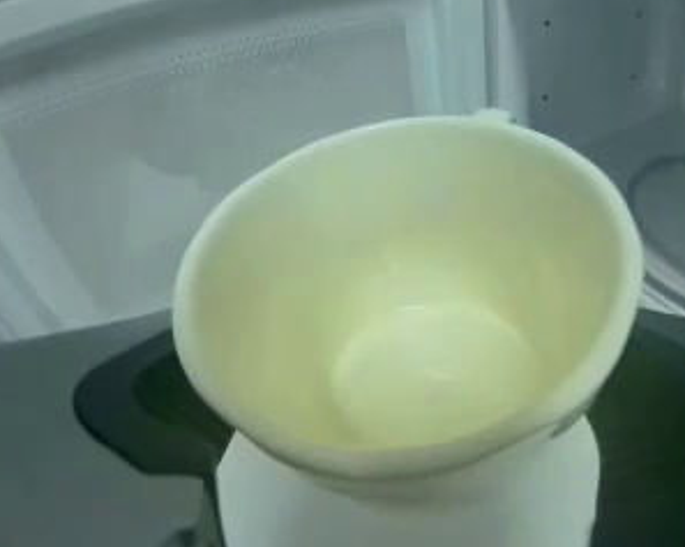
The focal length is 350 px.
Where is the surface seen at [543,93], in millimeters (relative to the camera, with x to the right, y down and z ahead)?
(155, -131, 213)

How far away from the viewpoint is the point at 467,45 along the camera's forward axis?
0.185m

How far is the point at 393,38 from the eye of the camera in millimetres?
176

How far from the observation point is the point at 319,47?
16.7 cm

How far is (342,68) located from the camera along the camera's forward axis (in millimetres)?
179

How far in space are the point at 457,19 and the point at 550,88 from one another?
0.103 metres

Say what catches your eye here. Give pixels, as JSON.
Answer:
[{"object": "cup", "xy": [407, 303]}]

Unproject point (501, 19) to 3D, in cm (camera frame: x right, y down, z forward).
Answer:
(10.2, -16.2, 16.9)

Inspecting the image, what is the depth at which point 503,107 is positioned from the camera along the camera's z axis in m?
0.211

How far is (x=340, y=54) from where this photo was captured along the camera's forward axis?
0.173 metres

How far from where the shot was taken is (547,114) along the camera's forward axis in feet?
0.740

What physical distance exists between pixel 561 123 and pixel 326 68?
206mm

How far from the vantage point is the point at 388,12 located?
0.164 metres
